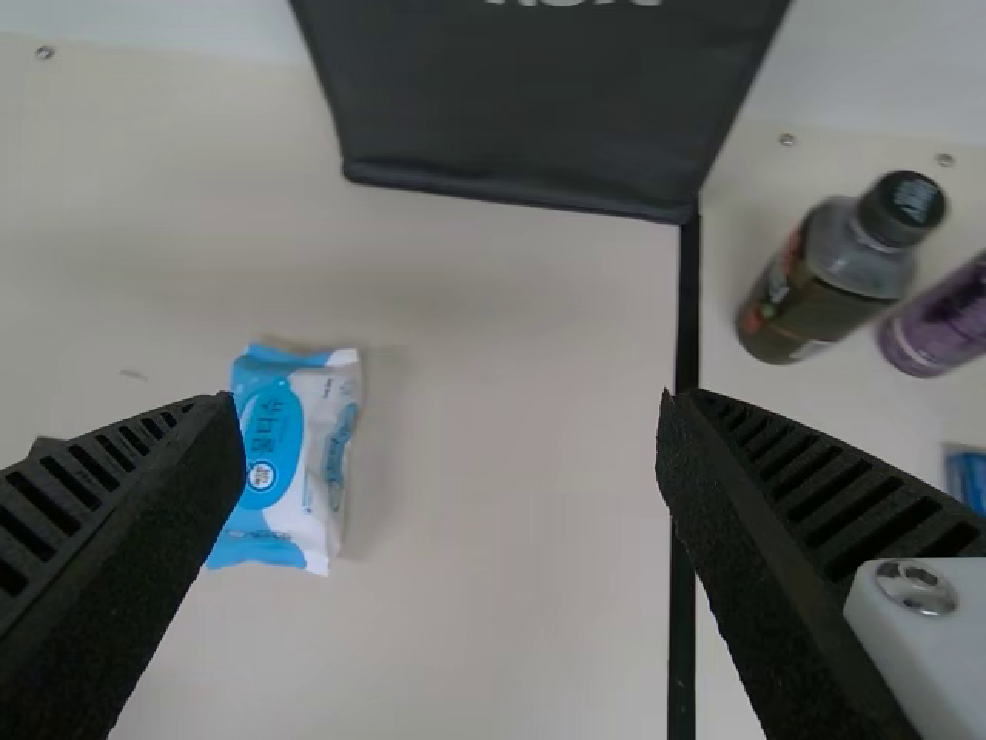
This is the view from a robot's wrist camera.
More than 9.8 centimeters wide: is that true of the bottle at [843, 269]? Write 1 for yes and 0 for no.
0
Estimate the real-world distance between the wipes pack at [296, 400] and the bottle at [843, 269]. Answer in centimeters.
34.2 centimeters
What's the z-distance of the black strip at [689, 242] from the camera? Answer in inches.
19.7 inches
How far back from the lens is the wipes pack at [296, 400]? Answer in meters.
0.388 meters
